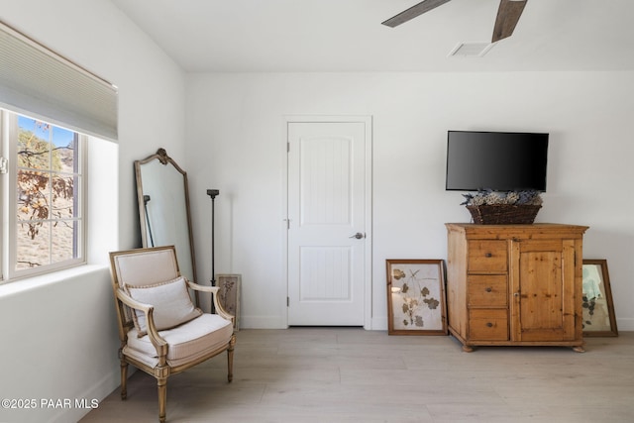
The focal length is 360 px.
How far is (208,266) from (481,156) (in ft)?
9.45

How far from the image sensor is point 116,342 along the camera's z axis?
8.13 feet

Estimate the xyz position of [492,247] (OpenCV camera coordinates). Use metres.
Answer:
(1.48, 0.30, 3.01)

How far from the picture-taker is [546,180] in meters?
3.53

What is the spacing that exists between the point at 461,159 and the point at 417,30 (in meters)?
1.26

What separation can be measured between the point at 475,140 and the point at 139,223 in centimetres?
303

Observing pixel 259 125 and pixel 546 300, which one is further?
pixel 259 125

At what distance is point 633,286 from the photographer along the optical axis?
357 centimetres

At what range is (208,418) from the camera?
6.90ft

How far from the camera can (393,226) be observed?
360 centimetres

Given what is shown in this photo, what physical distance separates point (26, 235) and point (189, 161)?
72.1 inches

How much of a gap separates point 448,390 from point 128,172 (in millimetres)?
2713

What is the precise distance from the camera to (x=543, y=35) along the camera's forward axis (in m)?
2.79

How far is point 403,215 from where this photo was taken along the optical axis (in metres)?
3.60

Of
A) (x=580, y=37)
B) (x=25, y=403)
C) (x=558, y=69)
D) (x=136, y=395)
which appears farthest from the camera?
(x=558, y=69)

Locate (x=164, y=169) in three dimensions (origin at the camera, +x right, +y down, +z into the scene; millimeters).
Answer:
(-1307, -358, 3068)

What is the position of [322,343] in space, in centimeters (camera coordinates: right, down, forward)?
(5, 119, 323)

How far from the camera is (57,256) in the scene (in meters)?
2.16

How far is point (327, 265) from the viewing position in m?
3.62

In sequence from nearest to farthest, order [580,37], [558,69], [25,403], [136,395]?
[25,403]
[136,395]
[580,37]
[558,69]

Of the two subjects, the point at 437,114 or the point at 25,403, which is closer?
the point at 25,403

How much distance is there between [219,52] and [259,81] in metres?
0.55

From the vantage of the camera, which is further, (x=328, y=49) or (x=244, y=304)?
(x=244, y=304)
